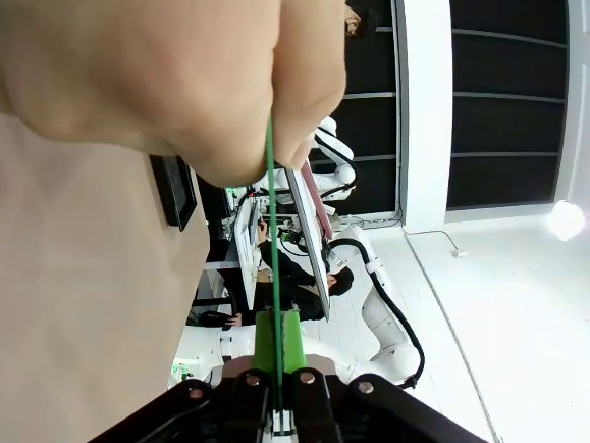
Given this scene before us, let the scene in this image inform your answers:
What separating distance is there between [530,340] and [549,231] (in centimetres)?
244.1

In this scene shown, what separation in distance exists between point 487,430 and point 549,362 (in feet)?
3.42

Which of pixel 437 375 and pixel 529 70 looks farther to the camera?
pixel 529 70

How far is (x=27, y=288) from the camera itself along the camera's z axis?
290 millimetres

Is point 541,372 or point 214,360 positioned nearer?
point 214,360

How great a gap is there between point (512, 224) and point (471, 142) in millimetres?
1445

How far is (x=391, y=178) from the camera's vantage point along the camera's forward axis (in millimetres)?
5231

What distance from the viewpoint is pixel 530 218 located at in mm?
5106

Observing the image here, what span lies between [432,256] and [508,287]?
3.707 ft

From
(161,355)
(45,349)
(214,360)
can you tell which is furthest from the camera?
(214,360)

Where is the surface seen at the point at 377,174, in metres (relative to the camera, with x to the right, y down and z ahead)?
(1.189, -0.684, 5.208)

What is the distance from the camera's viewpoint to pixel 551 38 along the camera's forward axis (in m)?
3.95

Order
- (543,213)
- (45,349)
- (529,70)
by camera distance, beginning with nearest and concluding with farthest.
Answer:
(45,349) → (529,70) → (543,213)

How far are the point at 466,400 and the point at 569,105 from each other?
15.153ft

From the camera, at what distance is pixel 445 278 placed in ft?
13.93

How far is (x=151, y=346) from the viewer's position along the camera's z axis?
56.6 centimetres

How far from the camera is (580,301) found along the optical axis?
338.5cm

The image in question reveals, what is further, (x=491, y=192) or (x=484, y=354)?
(x=491, y=192)

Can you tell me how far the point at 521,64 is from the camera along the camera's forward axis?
4.21 metres

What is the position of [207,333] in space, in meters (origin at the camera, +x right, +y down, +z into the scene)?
(-0.251, 0.320, 1.008)

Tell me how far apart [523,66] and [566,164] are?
1757 mm

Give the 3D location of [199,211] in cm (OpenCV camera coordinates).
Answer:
(-25.4, -2.6, 95.8)

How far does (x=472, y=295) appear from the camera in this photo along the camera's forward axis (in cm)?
389.7
